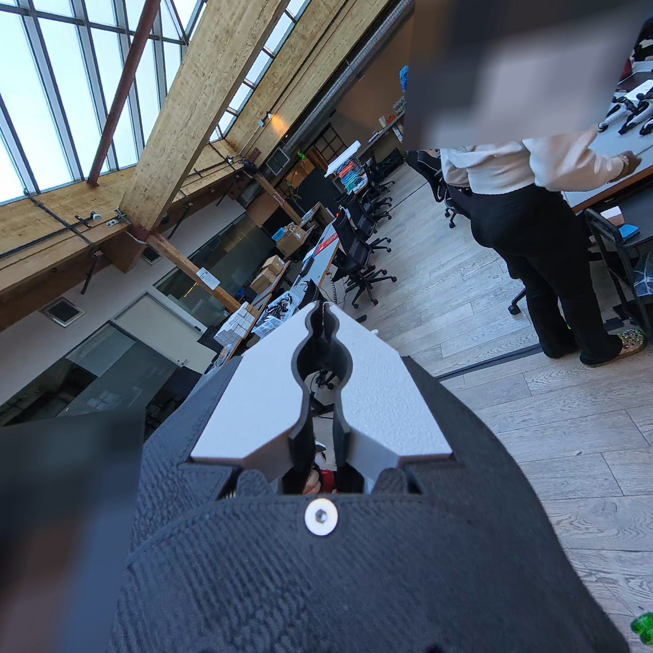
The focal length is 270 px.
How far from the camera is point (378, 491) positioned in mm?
56

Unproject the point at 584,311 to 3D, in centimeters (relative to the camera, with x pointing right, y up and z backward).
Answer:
(112.0, 6.7, -118.8)

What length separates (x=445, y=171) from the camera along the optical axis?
1.163 m

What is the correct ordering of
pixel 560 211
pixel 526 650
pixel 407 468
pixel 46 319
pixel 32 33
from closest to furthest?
pixel 526 650
pixel 407 468
pixel 560 211
pixel 32 33
pixel 46 319

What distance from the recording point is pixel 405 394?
0.265 feet

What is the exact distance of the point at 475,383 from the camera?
1.762 m

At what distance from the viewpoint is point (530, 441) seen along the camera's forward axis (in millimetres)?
1340

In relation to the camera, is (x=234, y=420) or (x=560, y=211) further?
(x=560, y=211)

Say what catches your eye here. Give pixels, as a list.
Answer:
- table [600,192]

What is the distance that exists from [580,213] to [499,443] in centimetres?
184.4

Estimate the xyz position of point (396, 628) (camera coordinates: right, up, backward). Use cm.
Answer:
(1.0, -4.2, -3.9)

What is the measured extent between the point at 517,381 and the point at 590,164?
46.27 inches

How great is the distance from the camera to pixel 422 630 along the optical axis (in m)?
0.038

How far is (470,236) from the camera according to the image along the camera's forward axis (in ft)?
9.709

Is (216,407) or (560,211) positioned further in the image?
(560,211)

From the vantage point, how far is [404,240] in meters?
4.189

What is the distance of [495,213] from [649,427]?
1060 millimetres
